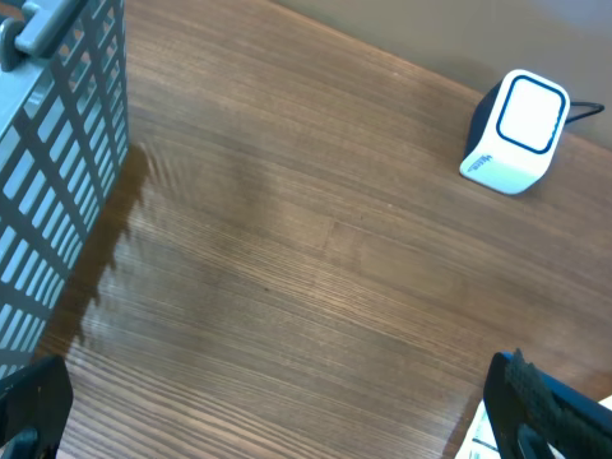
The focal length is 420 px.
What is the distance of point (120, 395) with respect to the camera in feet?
1.194

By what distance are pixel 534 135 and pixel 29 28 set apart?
51.7cm

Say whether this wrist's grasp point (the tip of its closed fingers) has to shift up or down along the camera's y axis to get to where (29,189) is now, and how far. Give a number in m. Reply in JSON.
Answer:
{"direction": "up", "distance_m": 0.056}

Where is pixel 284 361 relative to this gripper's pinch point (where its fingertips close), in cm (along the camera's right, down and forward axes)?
(-1.4, 9.8, 31.6)

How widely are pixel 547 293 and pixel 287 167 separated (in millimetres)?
349

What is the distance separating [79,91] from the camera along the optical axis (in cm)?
24.3

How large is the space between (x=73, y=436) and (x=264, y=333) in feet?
0.626

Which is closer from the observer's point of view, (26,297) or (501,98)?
(26,297)

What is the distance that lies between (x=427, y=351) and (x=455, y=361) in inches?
1.32

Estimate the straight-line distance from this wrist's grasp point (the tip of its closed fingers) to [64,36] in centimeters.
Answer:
16.7

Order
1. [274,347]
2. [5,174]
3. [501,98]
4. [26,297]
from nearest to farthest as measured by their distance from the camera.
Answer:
[5,174] → [26,297] → [274,347] → [501,98]

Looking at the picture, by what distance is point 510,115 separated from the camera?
502mm

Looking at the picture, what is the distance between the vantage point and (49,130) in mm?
220

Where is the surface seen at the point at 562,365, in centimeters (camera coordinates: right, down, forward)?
(29.3, 15.5, 48.7)

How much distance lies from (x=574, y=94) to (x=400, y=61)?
0.782 feet

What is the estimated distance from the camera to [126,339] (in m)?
0.381

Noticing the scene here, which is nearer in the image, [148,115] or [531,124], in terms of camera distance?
[148,115]

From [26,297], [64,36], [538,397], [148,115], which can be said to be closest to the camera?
[538,397]

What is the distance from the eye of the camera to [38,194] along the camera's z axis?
9.21 inches

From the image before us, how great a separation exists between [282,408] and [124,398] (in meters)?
0.147

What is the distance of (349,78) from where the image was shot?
55.9cm

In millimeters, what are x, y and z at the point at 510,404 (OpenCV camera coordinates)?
(42, 36, 88)

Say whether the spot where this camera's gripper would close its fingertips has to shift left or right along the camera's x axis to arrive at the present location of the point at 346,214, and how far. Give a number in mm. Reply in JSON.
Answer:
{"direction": "right", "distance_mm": 53}

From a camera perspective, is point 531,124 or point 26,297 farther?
point 531,124

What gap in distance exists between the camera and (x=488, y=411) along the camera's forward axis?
0.323 ft

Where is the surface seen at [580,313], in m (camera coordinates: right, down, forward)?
(0.332, 0.101, 0.518)

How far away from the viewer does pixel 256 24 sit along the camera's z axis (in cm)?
55.2
